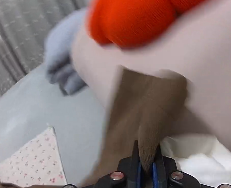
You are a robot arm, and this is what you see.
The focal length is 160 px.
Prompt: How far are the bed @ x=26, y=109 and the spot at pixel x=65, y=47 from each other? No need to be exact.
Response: 0.37 m

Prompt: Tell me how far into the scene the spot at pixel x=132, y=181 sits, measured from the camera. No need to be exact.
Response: 0.07 m

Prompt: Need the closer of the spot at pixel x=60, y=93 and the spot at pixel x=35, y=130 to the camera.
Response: the spot at pixel x=35, y=130

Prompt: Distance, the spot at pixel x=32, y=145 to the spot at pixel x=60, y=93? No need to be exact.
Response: 0.25 m

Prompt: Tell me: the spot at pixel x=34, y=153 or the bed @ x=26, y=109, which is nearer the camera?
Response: the spot at pixel x=34, y=153

